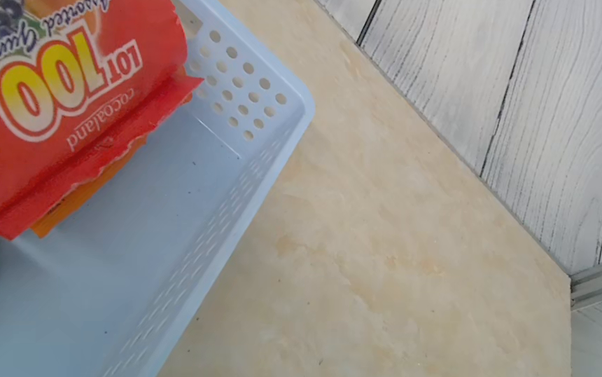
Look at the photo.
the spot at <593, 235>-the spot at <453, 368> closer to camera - The spot at <453, 368>
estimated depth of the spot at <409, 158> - 19in
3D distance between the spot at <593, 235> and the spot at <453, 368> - 12in
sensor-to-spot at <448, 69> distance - 21in
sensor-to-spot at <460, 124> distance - 22in
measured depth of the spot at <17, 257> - 10in
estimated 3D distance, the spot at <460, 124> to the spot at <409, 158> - 4in
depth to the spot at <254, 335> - 13in
